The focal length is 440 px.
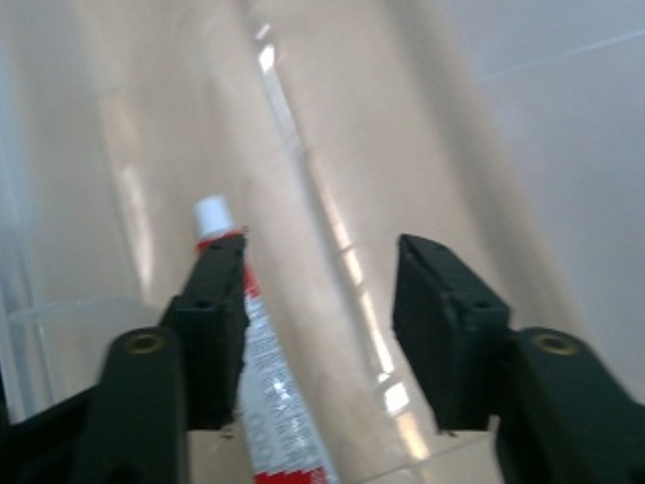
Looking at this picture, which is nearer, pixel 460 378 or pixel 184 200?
pixel 460 378

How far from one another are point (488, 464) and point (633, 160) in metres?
0.18

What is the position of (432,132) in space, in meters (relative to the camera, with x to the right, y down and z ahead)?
(0.058, -0.059, 0.239)

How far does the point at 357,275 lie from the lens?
0.708 feet

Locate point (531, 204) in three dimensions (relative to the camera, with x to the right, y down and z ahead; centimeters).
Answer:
(10.8, -1.9, 23.7)

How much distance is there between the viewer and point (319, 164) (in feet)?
0.75

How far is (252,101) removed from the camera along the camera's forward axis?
0.23 metres

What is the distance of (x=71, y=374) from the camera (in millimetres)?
193

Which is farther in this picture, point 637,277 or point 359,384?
point 637,277

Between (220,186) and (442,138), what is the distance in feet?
0.39

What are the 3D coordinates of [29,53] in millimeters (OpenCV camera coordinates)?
(-161, -104, 226)

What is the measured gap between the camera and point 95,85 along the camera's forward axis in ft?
0.74

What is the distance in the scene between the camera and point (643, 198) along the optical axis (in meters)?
0.24

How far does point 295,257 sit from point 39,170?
0.457 ft

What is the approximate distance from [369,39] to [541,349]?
22.0cm

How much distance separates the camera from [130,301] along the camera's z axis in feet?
0.66

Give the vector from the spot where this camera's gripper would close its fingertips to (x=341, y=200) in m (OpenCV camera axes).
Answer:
(0.010, -0.027, 0.112)

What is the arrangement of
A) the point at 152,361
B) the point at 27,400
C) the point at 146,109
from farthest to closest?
the point at 146,109, the point at 27,400, the point at 152,361

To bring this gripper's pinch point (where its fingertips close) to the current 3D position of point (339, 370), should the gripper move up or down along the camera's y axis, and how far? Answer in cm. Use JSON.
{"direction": "down", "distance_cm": 5.2}

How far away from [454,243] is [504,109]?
83 millimetres

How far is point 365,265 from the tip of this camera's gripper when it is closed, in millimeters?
107

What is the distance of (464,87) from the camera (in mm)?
248

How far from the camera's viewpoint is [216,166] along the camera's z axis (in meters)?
0.22

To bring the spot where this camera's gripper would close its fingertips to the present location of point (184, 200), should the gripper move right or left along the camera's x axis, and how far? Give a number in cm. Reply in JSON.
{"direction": "left", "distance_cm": 6.9}

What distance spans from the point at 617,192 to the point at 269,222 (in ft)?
0.61

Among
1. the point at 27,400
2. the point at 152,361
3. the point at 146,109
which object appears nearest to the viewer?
the point at 152,361

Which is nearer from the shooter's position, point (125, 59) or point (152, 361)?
point (152, 361)
